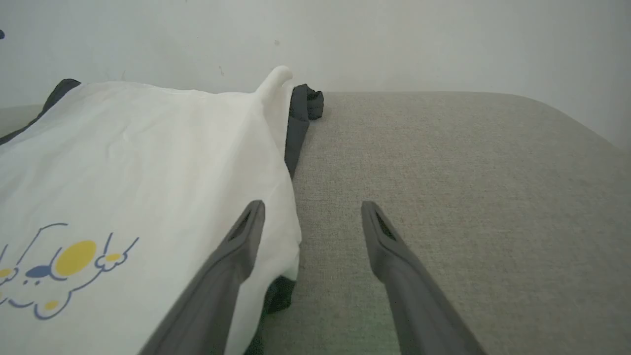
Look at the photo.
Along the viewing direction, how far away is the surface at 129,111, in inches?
The camera is 11.1 inches from the surface at 129,111.

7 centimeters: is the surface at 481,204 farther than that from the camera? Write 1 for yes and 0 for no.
1

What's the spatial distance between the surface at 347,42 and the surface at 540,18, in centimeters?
Approximately 34.0 centimeters.

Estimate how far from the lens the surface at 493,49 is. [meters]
It's roughly 0.441 meters from the lens.

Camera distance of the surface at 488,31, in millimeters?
Its depth is about 423 millimeters.

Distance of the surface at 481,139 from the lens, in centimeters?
About 23.6 centimeters from the camera.

